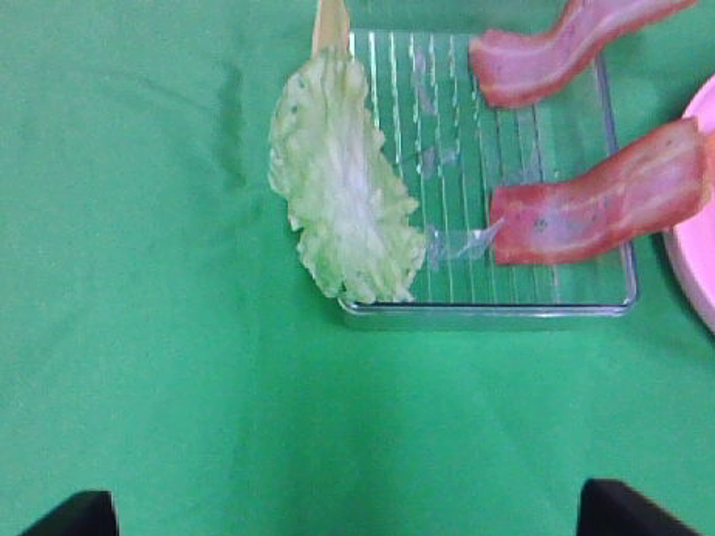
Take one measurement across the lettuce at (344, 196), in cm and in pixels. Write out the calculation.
Actual size: about 10.2 cm
Edges: (296, 72), (386, 301)
Size in pixels = sqrt((386 - 296)^2 + (301 - 72)^2) = 246 px
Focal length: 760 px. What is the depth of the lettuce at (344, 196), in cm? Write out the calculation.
Depth = focal length * actual size / size in pixels = 760 * 10.2 / 246 = 31.5 cm
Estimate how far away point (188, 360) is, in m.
0.35
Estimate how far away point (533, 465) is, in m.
0.36
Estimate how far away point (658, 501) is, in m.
0.36
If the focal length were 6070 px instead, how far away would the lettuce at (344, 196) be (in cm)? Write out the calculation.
Depth = focal length * actual size / size in pixels = 6070 * 10.2 / 246 = 251.7 cm
